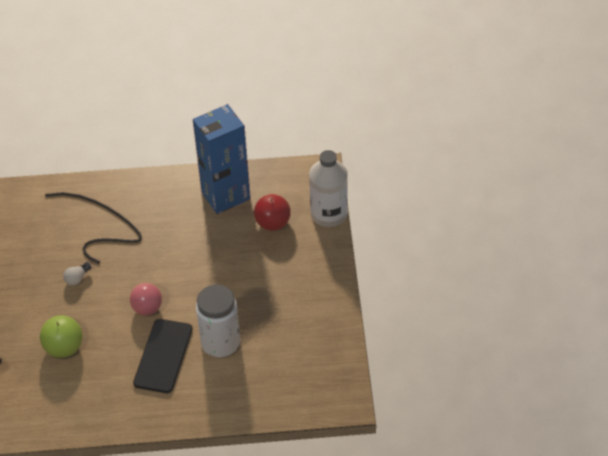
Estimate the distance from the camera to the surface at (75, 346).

around 7.7 ft

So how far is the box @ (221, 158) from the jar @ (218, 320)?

around 1.1 ft

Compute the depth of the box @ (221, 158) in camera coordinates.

around 8.1 ft

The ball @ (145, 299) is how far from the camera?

around 7.8 ft

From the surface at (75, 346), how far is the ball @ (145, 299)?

around 0.5 ft

